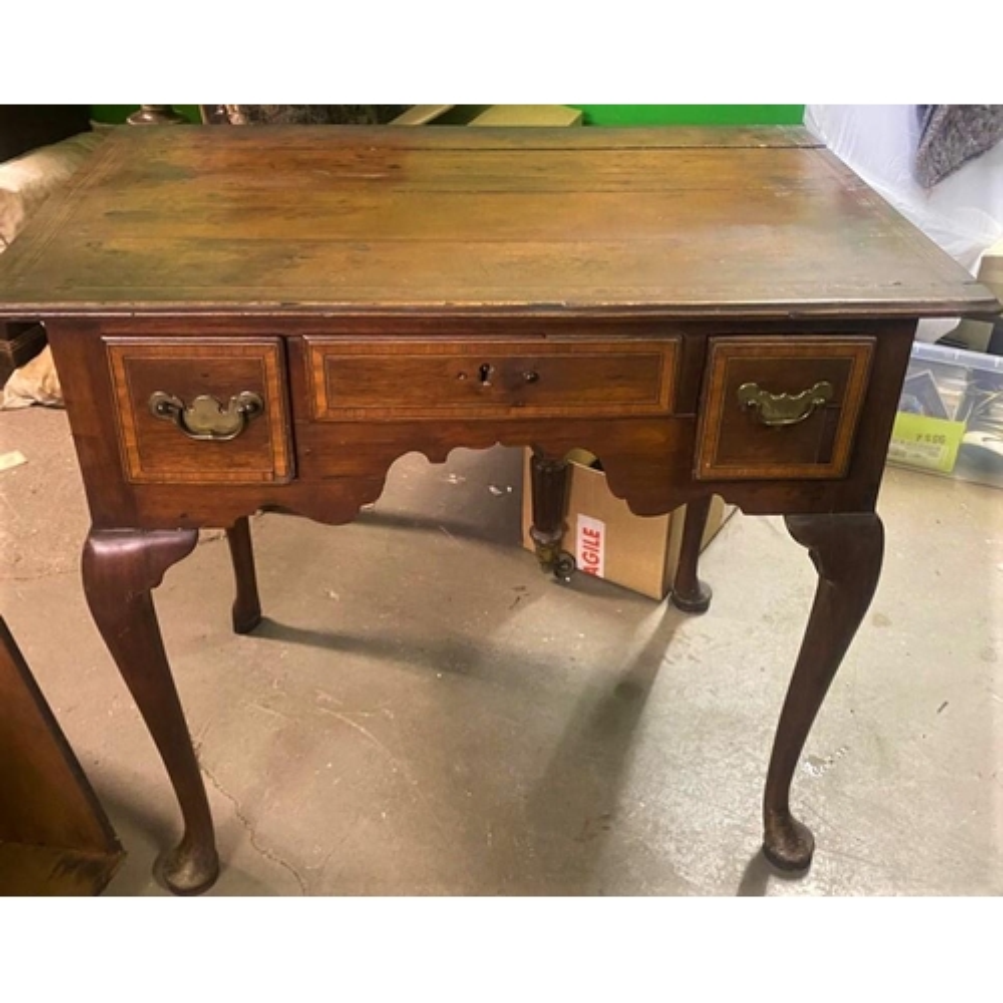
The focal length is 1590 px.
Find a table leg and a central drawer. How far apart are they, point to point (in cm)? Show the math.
Table leg: pixel (151, 679), depth: about 160.1 cm
Central drawer: pixel (490, 380), depth: about 147.1 cm
Gap across the image: about 45.0 cm
Depth gap = 160.1 - 147.1 = 13.0 cm
Total distance = sqrt(gap across the image^2 + depth gap^2) = sqrt(45.0^2 + 13.0^2) = 46.8 cm
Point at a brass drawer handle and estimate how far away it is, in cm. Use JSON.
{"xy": [207, 414], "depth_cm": 146.2}
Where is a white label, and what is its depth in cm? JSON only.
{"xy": [590, 546], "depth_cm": 216.9}
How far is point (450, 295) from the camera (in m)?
1.436
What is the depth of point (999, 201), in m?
2.330
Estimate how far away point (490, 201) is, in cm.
163.6
